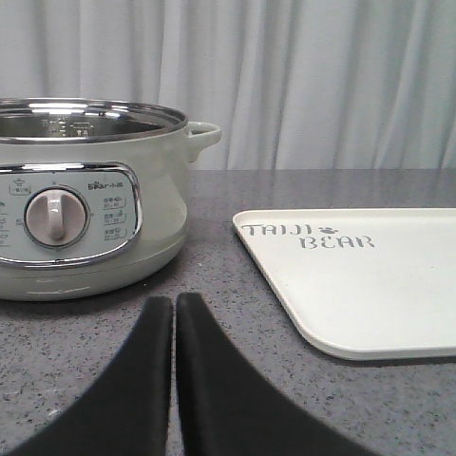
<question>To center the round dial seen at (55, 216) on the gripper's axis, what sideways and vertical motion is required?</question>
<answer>7 centimetres left and 5 centimetres down.</answer>
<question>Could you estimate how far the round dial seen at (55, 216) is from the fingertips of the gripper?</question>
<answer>20 centimetres.</answer>
